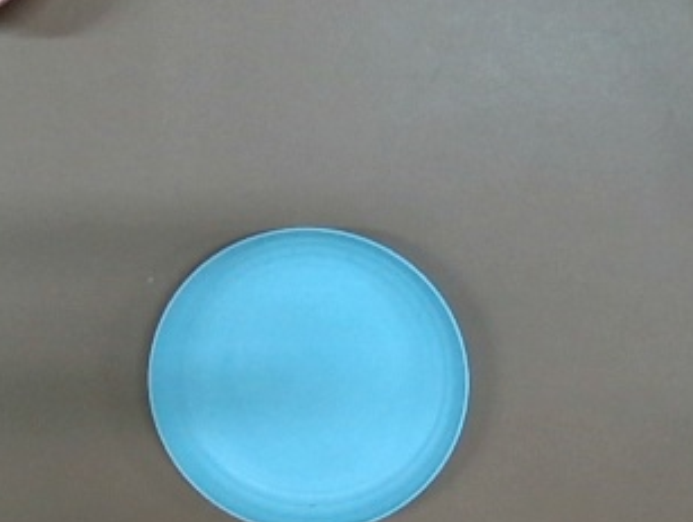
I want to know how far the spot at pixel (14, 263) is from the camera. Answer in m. It's 0.549 m away.
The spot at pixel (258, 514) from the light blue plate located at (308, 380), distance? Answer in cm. Around 9.4 cm, point to point.
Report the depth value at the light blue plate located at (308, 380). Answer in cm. Approximately 55.4 cm.
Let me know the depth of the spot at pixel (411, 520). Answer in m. Somewhere near 0.573 m.
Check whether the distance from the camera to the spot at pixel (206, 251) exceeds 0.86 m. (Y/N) N
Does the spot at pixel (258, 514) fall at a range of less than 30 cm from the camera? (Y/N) N
